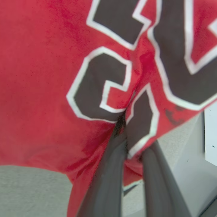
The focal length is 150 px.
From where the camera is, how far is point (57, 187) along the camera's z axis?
6.51 inches

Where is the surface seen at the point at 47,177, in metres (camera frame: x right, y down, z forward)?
(-0.061, 0.070, 0.158)

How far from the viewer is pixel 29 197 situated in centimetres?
15.6

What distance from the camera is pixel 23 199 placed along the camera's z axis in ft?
0.507

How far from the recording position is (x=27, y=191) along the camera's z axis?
0.154 m

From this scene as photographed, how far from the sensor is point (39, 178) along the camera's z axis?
0.507 feet

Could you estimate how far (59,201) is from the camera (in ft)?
0.562

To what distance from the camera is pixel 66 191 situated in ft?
0.559

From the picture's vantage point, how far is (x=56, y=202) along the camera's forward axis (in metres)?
0.170

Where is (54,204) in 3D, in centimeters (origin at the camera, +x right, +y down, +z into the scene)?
(-5.9, 10.4, 16.9)

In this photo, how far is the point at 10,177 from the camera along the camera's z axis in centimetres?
14.4
